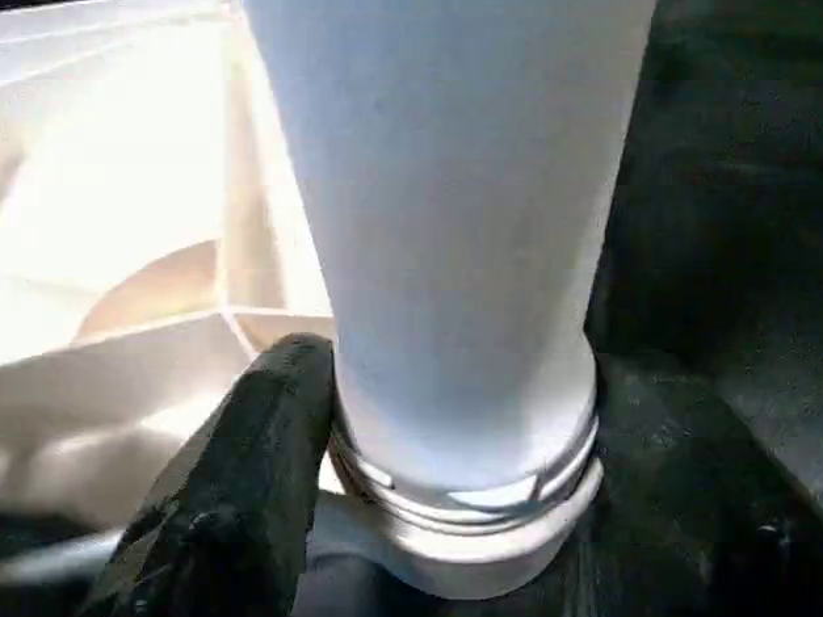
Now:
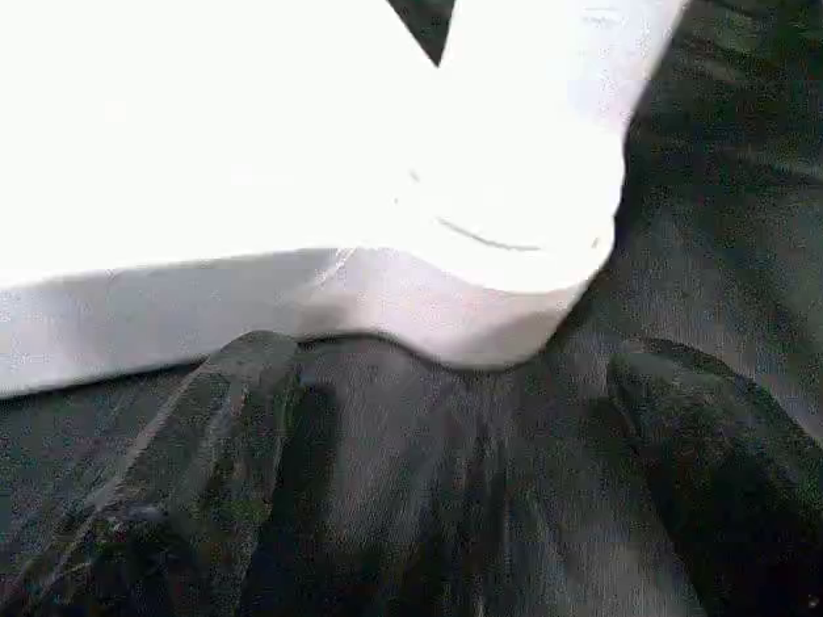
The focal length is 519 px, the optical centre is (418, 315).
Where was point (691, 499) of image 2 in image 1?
on the gripper
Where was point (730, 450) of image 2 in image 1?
on the gripper
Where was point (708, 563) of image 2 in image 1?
on the gripper
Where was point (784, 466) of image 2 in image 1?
on the gripper
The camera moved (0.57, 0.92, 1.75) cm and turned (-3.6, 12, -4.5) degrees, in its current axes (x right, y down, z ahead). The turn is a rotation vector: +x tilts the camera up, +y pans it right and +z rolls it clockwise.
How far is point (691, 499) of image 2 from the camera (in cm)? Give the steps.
Same point in image 1: it moves with the camera, so can't triangulate
Estimated depth ≈ 7.7 cm
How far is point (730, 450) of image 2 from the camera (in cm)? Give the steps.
Same point in image 1: it moves with the camera, so can't triangulate
Estimated depth ≈ 6.8 cm
